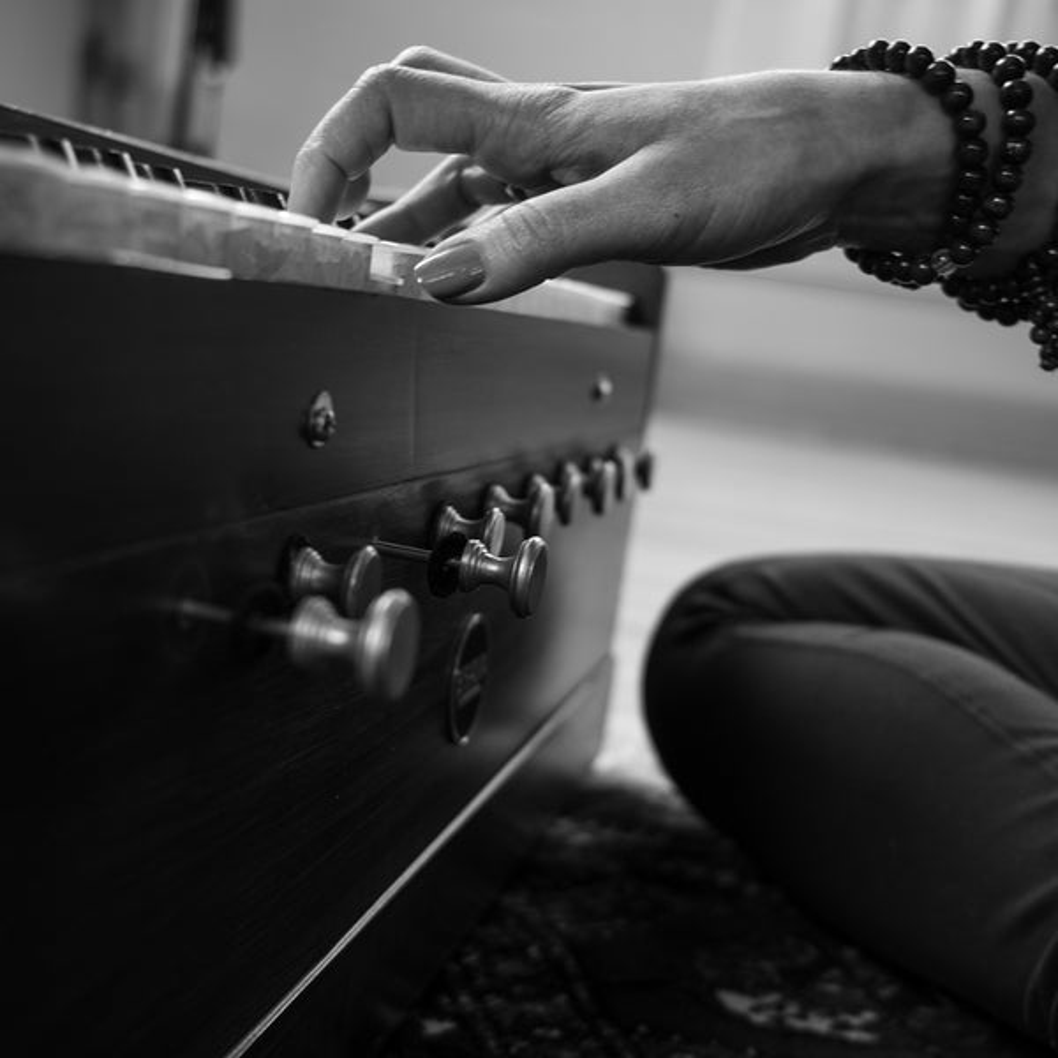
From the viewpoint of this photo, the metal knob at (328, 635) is 42 cm away.
